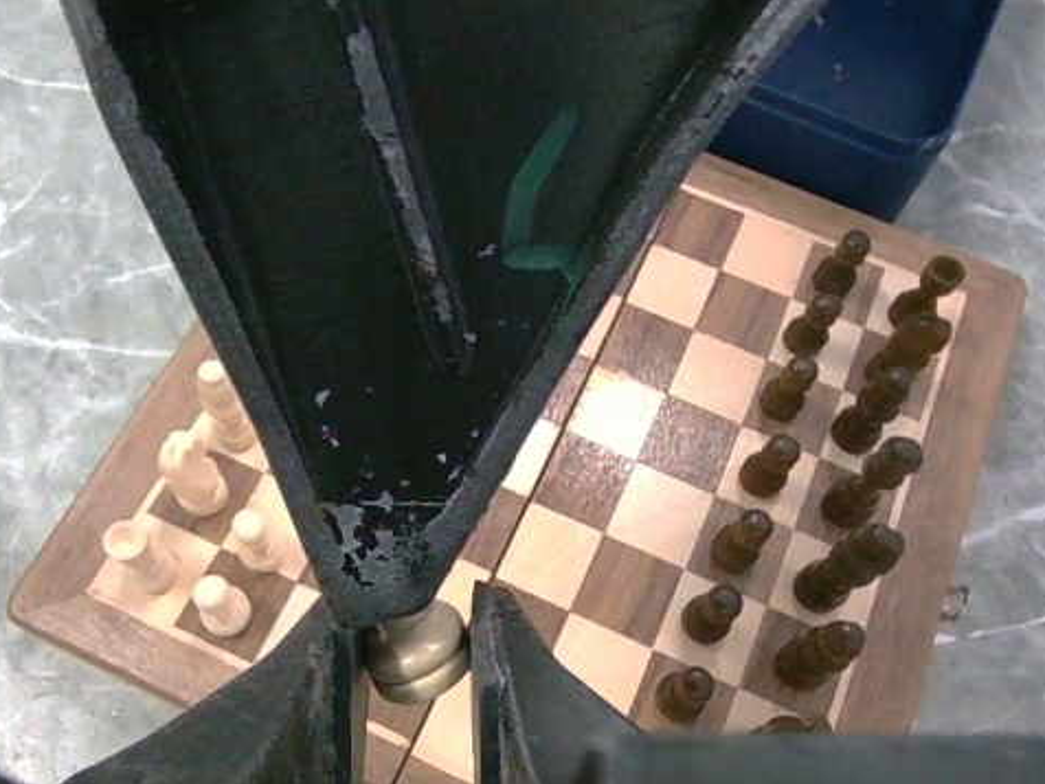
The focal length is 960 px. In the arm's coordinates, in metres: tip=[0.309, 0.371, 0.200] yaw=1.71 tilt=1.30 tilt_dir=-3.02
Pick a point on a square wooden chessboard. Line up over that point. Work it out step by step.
Square wooden chessboard: pixel (617, 499)
Where the gripper would land: (426, 604)
Offset right in the image ≈ 0.066 m
Offset up in the image ≈ 0.090 m
Image right, in the arm's axes = (cos(yaw), sin(yaw)) = (cos(1.71), sin(1.71)) = (-0.139, 0.990)
Image up, in the arm's axes = (-sin(yaw), cos(yaw)) = (-0.990, -0.139)
Move = offset right × image right + offset up × image up = 0.066 × (-0.139, 0.990) + 0.090 × (-0.990, -0.139) = (-0.098, 0.053) m
Target = tip + move = (0.309, 0.371) + (-0.098, 0.053) = (0.211, 0.424) m
Length of the move = √((-0.098)² + 0.053²) = 0.111 m
Lined up to begin with (within 0.02 m)? 0.111 ≥ 0.02, so no
